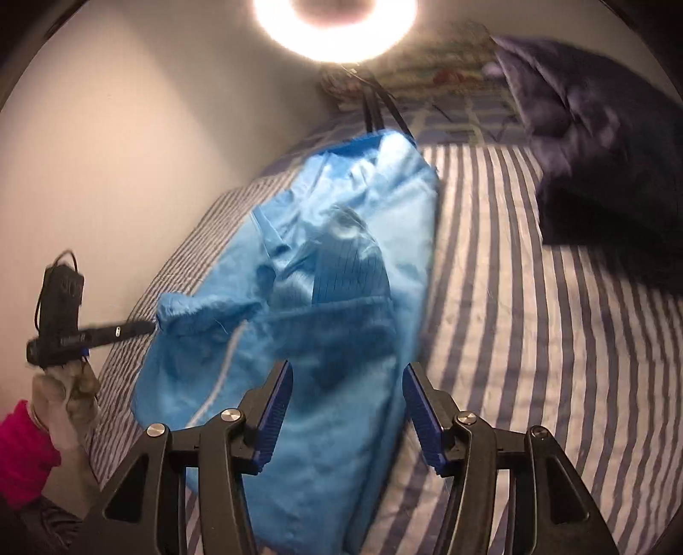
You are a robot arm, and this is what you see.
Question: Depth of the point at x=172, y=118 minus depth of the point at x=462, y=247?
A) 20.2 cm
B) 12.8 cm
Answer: A

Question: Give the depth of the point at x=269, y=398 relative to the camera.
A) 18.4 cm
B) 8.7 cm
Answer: B

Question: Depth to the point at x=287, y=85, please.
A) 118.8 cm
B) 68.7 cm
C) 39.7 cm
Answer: B

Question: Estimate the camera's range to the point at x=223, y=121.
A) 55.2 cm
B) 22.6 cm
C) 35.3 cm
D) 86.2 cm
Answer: A

